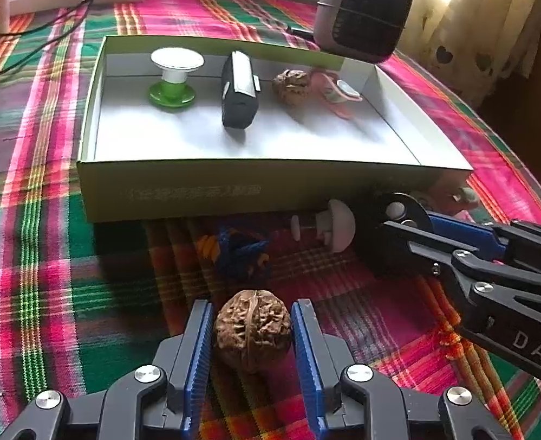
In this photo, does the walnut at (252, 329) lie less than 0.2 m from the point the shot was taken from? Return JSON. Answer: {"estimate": true}
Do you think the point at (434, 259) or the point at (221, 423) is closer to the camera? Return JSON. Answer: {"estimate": "point at (221, 423)"}
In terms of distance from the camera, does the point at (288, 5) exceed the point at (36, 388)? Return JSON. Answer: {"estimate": true}
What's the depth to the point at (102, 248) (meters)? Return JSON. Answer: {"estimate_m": 0.133}
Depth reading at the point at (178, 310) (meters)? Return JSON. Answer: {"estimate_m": 0.126}
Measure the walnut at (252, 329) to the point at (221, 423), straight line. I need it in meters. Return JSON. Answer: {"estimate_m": 0.039}
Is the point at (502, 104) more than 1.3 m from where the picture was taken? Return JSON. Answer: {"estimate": false}
